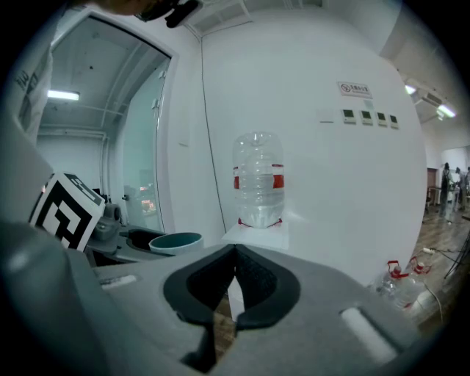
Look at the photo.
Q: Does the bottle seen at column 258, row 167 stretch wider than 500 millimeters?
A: no
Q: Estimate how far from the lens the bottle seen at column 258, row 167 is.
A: 449 millimeters
